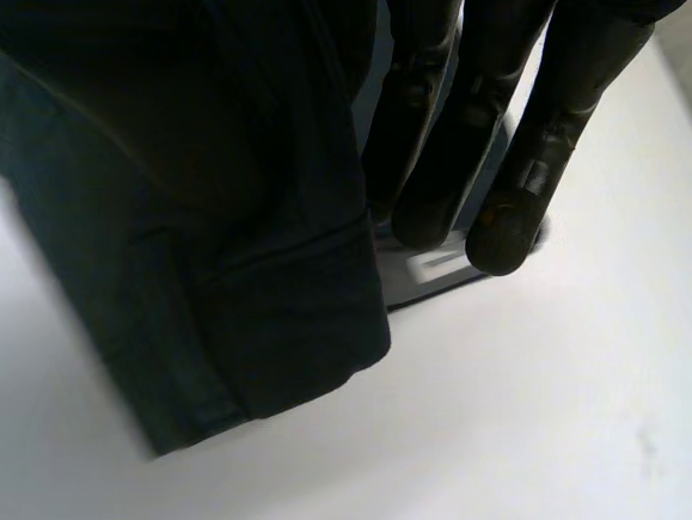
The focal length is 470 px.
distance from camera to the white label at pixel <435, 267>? 29.0 centimetres.
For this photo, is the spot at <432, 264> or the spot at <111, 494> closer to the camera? The spot at <111, 494>.
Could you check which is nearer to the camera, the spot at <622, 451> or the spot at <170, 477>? The spot at <170, 477>.
